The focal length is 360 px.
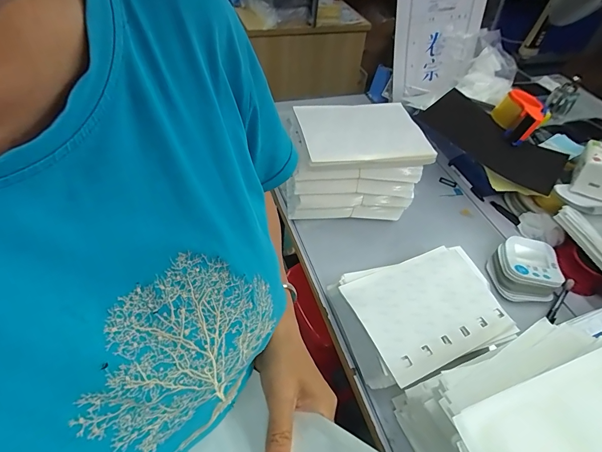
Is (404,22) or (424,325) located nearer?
(424,325)

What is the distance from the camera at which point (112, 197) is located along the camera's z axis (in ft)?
0.64

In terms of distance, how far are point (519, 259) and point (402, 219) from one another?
0.21 metres

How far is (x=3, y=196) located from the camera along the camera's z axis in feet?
0.53

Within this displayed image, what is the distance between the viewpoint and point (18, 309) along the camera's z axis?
0.17m

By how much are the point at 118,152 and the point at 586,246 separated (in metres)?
0.73

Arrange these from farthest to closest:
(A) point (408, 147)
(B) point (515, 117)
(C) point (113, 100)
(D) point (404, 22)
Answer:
(D) point (404, 22)
(B) point (515, 117)
(A) point (408, 147)
(C) point (113, 100)

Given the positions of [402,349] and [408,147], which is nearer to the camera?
[402,349]

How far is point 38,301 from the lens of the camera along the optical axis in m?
0.18

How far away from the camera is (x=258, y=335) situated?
0.27m

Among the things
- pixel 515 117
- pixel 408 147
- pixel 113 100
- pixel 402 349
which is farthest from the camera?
pixel 515 117

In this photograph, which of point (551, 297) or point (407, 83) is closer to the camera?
point (551, 297)

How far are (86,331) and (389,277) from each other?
46.8cm

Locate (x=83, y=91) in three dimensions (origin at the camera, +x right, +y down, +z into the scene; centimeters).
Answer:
(-10.5, -6.5, 17.3)

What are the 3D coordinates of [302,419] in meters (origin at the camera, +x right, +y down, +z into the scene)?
(0.001, 0.164, 0.302)

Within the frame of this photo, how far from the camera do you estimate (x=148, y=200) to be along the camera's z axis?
0.21 metres

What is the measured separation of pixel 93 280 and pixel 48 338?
3.3 cm

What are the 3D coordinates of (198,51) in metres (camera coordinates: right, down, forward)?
(-0.064, -0.109, 0.224)

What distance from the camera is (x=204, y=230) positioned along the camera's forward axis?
0.766 ft

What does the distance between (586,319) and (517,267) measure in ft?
0.40

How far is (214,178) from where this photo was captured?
243 millimetres

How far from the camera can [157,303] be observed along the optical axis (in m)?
0.22

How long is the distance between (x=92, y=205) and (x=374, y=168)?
0.49 m
